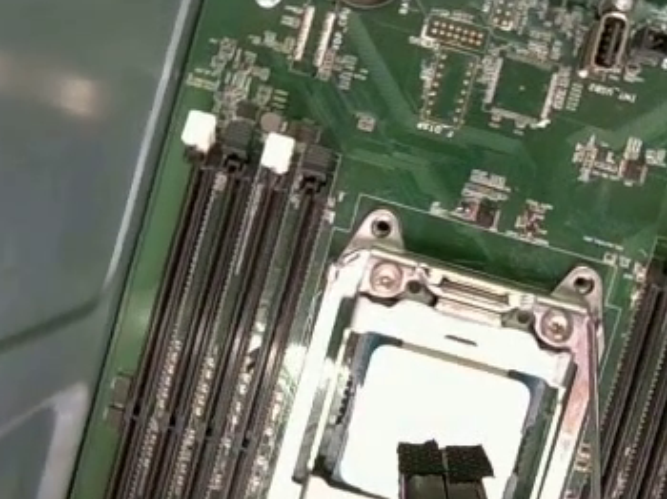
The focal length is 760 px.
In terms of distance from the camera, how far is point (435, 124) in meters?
0.197

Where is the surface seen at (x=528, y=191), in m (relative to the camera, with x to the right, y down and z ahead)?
(0.052, -0.015, 0.197)

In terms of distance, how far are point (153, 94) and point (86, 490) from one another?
0.362 ft

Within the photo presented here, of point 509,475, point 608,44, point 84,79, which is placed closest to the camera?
point 84,79

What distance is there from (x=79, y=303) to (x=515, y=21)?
0.432 feet

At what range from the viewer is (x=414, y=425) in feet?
0.652

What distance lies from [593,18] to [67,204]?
0.452 feet

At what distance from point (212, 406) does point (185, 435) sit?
0.040ft

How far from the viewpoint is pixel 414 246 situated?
7.96 inches

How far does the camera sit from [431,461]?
150mm

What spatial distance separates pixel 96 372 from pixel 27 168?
0.280 feet

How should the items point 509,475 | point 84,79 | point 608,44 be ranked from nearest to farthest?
point 84,79, point 608,44, point 509,475

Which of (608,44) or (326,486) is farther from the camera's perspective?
(326,486)

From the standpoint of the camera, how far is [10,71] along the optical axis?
0.130 metres

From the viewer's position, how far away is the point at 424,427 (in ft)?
0.651

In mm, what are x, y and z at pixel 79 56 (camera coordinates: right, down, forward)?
(-51, -39, 152)

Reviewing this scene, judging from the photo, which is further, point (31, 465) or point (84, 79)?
point (31, 465)

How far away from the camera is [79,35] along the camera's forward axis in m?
0.149

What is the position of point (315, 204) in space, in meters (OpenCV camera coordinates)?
(-0.004, -0.012, 0.200)

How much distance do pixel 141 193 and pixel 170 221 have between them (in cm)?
1.1

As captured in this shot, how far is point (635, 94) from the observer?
191mm

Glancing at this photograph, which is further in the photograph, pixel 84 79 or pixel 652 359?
pixel 652 359

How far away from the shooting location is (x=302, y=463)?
20.9 centimetres
